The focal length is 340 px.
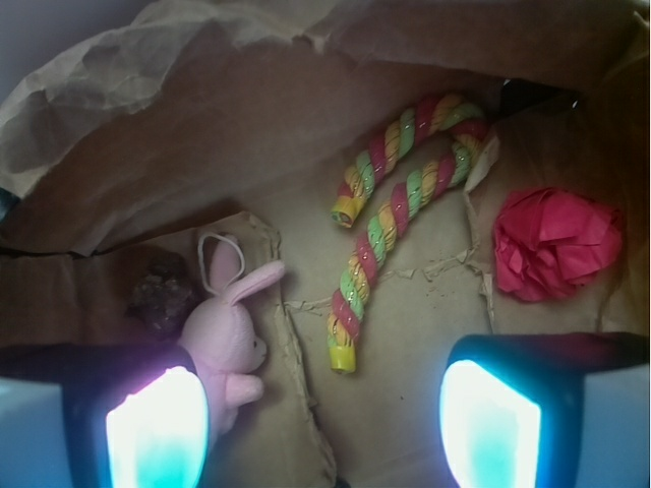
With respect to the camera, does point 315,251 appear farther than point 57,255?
Yes

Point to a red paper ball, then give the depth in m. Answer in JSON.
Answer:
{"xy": [553, 245], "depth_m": 0.139}

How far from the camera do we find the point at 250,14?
8.6cm

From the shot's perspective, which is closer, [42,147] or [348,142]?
[42,147]

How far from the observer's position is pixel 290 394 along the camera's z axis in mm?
176

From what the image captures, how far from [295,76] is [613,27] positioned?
11.1 centimetres

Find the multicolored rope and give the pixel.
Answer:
(393,203)

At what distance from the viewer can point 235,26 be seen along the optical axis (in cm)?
8.6

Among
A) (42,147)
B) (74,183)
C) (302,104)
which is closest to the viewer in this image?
(42,147)

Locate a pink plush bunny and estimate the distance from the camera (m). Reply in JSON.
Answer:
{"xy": [229, 337], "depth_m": 0.154}

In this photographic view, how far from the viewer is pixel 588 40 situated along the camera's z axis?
9.2 centimetres

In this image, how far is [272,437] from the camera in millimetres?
173

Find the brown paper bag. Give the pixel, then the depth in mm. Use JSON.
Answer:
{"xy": [203, 112], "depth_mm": 133}

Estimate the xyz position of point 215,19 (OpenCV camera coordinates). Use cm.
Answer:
(-2.4, -5.8, 8.1)

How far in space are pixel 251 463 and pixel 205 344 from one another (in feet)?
0.243

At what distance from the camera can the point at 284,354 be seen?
179 mm

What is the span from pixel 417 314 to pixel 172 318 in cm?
12.7

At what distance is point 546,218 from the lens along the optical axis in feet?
0.448

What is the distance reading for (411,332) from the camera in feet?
0.591

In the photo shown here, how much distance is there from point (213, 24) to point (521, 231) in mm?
148

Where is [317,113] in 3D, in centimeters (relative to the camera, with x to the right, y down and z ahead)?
(0.4, -6.7, 16.4)
